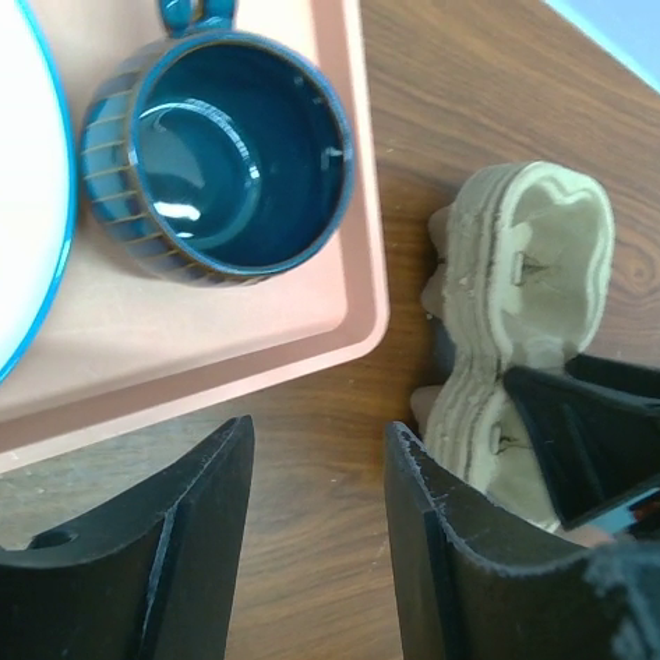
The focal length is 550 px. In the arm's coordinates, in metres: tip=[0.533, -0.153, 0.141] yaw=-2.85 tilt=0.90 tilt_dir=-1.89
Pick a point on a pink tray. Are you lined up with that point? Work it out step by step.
Pink tray: pixel (134, 349)
Where the gripper would land if it went straight down: (182, 369)
Offset right in the picture: about -0.018 m
Offset up in the picture: about 0.010 m
Picture right, in the arm's axes = (cos(yaw), sin(yaw)) = (cos(-2.85), sin(-2.85)) = (-0.958, -0.287)
Picture up, in the arm's axes = (-sin(yaw), cos(yaw)) = (0.287, -0.958)
Move = offset right * picture right + offset up * picture up = -0.018 * (-0.958, -0.287) + 0.010 * (0.287, -0.958) = (0.020, -0.004) m
Goal = tip + move = (0.533, -0.153) + (0.020, -0.004) = (0.553, -0.157) m
Length of the move = sqrt(0.020^2 + (-0.004)^2) = 0.02040 m
Lined up (within 0.02 m)? 0.02040 >= 0.02, so no
